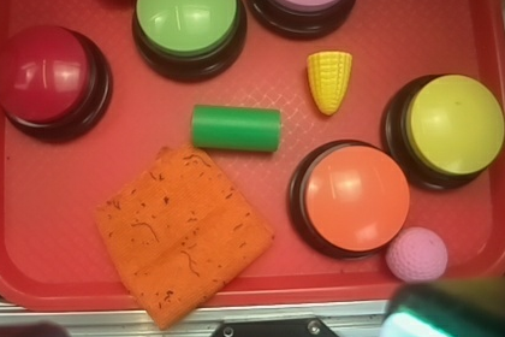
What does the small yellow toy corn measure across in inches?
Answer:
1.1 in
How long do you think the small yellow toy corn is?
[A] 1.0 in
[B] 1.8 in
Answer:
B
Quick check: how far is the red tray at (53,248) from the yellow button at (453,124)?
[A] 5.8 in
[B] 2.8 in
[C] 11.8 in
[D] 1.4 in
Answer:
C
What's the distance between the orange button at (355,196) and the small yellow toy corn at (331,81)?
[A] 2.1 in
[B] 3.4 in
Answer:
B
